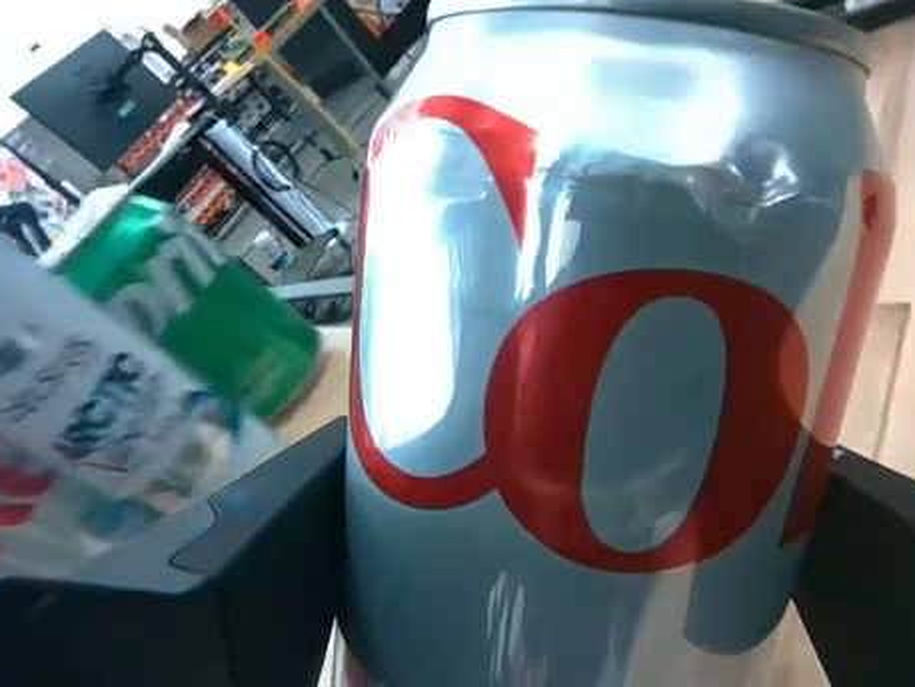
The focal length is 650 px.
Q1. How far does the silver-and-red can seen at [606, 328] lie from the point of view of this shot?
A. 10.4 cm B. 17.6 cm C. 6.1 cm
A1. C

